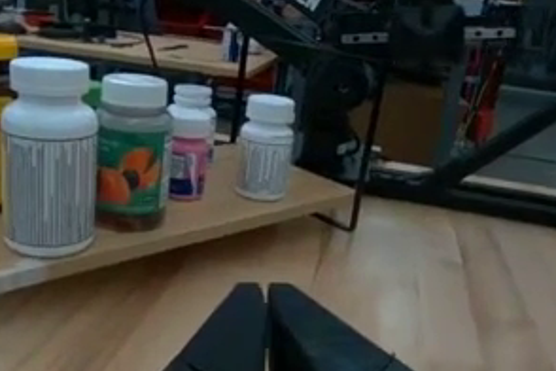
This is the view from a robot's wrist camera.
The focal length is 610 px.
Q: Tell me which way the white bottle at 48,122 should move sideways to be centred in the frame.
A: right
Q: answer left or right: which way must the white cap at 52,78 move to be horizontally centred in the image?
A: right
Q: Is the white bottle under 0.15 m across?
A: yes
